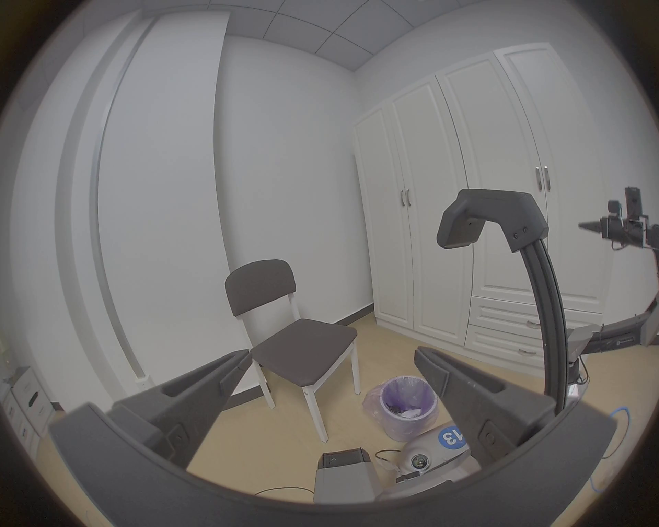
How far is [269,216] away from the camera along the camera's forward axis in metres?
1.161

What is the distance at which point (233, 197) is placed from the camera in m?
1.012

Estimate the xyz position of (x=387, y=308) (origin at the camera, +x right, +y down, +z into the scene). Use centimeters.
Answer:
(49.1, 36.2, 140.5)

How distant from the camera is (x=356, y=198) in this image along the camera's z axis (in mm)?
1592

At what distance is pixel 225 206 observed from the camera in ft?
3.243

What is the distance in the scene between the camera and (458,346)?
0.952 meters

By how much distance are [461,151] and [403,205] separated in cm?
48.3

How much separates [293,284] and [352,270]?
772 millimetres

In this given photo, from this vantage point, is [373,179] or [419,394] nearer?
[419,394]

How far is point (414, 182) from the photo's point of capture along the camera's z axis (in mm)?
981

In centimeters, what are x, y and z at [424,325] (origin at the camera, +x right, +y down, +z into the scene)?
(68.8, 43.0, 113.9)

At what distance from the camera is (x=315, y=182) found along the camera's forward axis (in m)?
1.343

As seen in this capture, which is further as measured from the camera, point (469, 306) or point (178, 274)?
point (469, 306)

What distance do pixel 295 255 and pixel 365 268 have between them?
73.9 cm

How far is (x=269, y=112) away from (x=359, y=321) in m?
1.976

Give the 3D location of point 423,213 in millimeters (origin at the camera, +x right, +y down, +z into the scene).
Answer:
(583, -314, 989)

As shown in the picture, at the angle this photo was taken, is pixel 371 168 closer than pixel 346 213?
Yes

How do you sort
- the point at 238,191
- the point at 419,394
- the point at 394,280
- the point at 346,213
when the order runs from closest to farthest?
the point at 419,394 < the point at 238,191 < the point at 394,280 < the point at 346,213

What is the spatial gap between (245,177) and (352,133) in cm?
92.0

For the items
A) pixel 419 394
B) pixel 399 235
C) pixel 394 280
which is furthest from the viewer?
pixel 394 280

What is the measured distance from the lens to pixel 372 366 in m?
1.052

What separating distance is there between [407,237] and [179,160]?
137.6 cm

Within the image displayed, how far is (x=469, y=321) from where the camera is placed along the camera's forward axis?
0.866 meters
